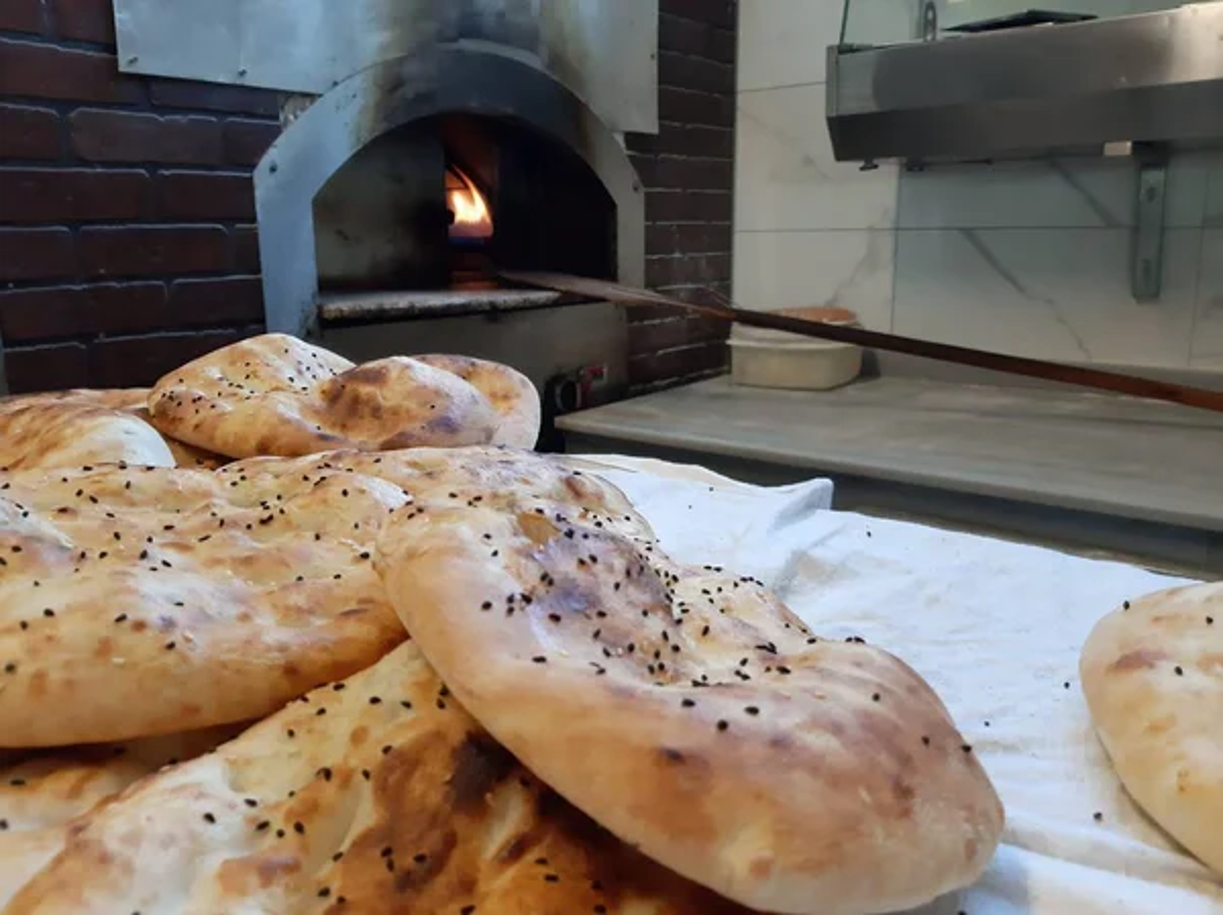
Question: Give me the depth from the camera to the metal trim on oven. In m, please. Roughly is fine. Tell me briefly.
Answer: Looks like 3.1 meters.

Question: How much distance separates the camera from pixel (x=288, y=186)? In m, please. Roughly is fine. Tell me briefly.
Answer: Somewhere near 2.9 meters.

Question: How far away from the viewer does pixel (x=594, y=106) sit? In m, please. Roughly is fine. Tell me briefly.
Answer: Approximately 3.6 meters.

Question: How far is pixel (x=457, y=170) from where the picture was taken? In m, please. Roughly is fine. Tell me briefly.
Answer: I'd estimate 3.8 meters.

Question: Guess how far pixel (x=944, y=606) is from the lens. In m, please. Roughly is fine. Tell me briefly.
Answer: Estimated at 2.0 meters.

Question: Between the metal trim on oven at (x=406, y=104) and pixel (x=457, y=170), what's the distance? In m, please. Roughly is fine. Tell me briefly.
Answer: Best guess: 0.7 meters.

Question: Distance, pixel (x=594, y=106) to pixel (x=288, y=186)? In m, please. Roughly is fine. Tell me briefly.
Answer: Roughly 0.9 meters in a straight line.

